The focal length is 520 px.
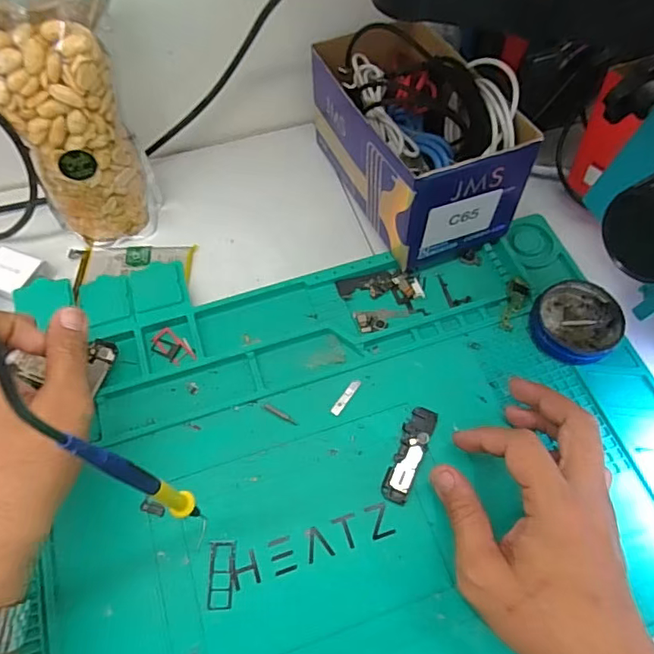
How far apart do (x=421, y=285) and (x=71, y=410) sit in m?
0.266

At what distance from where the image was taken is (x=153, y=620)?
0.304 meters

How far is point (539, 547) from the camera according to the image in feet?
0.863

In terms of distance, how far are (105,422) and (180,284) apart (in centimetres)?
11.7

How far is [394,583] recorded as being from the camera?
315mm

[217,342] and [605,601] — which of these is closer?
[605,601]

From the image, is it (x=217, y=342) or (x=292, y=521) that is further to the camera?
(x=217, y=342)

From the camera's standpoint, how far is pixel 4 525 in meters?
0.241

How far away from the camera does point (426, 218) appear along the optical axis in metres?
0.366

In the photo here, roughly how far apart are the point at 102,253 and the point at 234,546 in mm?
259

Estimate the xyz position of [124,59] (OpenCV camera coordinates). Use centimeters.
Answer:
(-15.6, -20.7, 39.9)

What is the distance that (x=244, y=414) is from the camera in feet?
1.190

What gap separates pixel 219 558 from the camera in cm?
31.8

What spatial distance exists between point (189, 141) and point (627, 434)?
1.421 feet

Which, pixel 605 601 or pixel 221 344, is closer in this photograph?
pixel 605 601

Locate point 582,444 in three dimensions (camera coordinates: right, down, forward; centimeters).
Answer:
(14.8, 6.8, 29.9)

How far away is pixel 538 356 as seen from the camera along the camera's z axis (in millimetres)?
387

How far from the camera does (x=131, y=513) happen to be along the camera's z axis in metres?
0.329

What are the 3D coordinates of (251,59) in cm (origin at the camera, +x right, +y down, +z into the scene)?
(-6.7, -23.9, 46.0)

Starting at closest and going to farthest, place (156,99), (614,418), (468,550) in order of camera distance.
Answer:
(468,550) → (614,418) → (156,99)

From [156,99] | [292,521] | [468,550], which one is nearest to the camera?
[468,550]

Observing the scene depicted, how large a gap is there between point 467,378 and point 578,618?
0.543 ft

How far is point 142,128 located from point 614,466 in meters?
0.449
